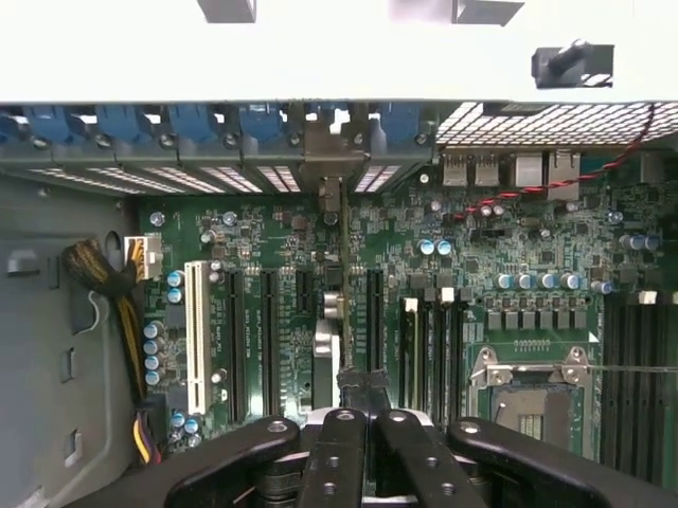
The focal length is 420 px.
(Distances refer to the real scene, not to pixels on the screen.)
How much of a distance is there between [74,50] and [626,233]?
0.930 feet

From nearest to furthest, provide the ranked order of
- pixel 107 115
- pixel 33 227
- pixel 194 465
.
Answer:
pixel 194 465 < pixel 107 115 < pixel 33 227

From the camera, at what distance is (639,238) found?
242mm

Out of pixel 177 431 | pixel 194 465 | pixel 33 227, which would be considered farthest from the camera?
pixel 177 431

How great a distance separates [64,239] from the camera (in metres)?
0.183

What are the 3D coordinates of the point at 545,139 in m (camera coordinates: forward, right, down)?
(0.198, 0.099, -0.057)

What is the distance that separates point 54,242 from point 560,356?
275 mm

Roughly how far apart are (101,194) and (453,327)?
20.6 centimetres

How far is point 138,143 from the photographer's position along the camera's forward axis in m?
0.131

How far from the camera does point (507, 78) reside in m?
0.094

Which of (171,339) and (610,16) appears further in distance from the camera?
(171,339)

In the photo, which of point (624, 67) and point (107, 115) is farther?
point (107, 115)

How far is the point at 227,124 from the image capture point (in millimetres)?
132

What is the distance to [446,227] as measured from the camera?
0.246m

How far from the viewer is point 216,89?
0.301 ft

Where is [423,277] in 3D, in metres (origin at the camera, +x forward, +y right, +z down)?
(0.243, 0.050, 0.011)

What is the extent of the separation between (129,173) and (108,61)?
0.073 meters

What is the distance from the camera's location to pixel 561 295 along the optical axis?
0.820ft

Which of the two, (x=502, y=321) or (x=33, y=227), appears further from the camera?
(x=502, y=321)

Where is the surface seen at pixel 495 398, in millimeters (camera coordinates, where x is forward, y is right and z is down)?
(249, 94, 84)

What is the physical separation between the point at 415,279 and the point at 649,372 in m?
0.157

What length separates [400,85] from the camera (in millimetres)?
93

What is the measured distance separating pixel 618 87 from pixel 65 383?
0.227m
